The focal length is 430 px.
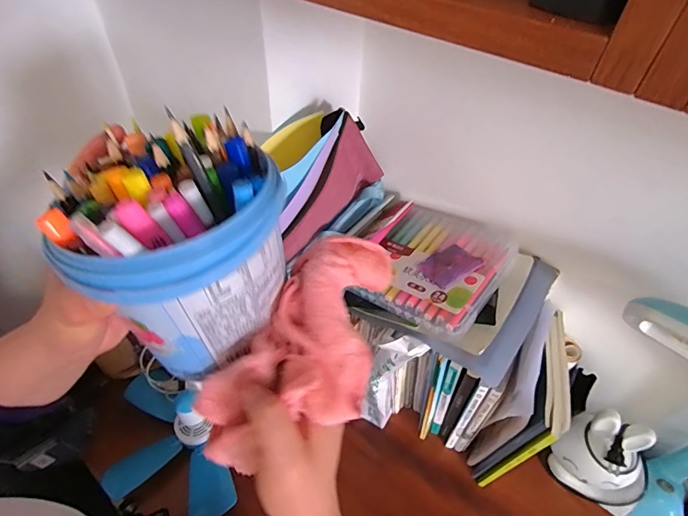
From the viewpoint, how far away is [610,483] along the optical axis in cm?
64.9

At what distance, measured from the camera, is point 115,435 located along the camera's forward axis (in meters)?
0.723

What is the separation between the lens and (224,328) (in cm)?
25.8

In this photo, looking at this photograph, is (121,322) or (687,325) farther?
(687,325)

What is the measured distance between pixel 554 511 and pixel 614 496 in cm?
9.7

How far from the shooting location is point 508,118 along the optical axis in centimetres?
65.0

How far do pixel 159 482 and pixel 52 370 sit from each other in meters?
0.468

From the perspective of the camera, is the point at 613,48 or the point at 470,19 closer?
the point at 613,48

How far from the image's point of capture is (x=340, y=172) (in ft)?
1.843

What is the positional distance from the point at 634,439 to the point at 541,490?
196 millimetres

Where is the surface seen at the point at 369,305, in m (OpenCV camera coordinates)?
(0.036, 0.066, 0.600)

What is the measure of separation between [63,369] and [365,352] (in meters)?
0.212

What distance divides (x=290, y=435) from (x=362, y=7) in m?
0.229

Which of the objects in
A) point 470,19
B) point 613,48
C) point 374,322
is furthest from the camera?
point 374,322

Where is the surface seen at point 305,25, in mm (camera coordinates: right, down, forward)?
(-45, -276, 505)

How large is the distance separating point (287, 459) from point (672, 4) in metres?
0.262

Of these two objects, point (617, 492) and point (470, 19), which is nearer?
point (470, 19)

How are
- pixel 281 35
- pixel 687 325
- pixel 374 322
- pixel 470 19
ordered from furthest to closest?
pixel 374 322, pixel 281 35, pixel 687 325, pixel 470 19

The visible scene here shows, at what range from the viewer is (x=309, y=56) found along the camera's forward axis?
0.535 metres

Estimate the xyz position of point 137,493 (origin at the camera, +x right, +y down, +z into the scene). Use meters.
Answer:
(-0.315, 0.359, 0.648)

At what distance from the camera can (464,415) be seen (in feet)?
2.143

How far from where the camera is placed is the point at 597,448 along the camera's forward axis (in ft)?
2.079

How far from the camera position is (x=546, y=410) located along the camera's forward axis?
0.536m
